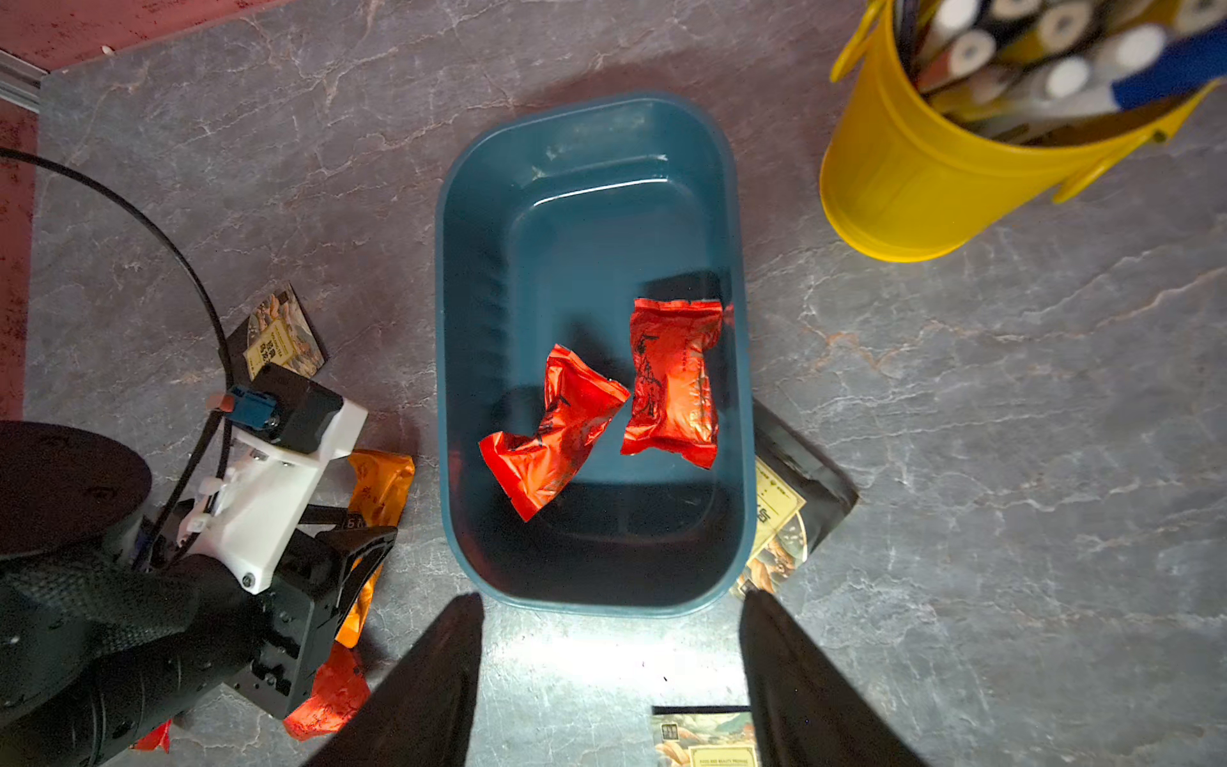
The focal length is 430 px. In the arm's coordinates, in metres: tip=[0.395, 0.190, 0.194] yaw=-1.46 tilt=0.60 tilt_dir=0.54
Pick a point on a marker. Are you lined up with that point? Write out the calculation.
Marker: at (973, 46)
Spot straight below the gripper: (685, 487)
Offset right in the image ≈ 0.098 m
Offset up in the image ≈ 0.144 m
Image right, in the arm's axes = (cos(yaw), sin(yaw)) = (cos(-1.46), sin(-1.46)) = (0.111, -0.994)
Image up, in the arm's axes = (-sin(yaw), cos(yaw)) = (0.994, 0.111)
Move = offset right * image right + offset up * image up = 0.098 * (0.111, -0.994) + 0.144 * (0.994, 0.111) = (0.154, -0.081) m
Target = tip + move = (0.395, 0.190) + (0.154, -0.081) = (0.549, 0.109) m
Distance to move = sqrt(0.154^2 + (-0.081)^2) = 0.174 m
Lined up (within 0.02 m)? 0.174 >= 0.02, so no
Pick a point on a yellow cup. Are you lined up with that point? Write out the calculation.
Yellow cup: at (918, 182)
Spot straight below the gripper: (685, 487)
Offset right in the image ≈ 0.101 m
Offset up in the image ≈ 0.130 m
Image right, in the arm's axes = (cos(yaw), sin(yaw)) = (cos(-1.46), sin(-1.46)) = (0.111, -0.994)
Image up, in the arm's axes = (-sin(yaw), cos(yaw)) = (0.994, 0.111)
Move = offset right * image right + offset up * image up = 0.101 * (0.111, -0.994) + 0.130 * (0.994, 0.111) = (0.140, -0.086) m
Target = tip + move = (0.395, 0.190) + (0.140, -0.086) = (0.535, 0.104) m
Distance to move = sqrt(0.140^2 + (-0.086)^2) = 0.164 m
Lined up (within 0.02 m)? 0.164 >= 0.02, so no
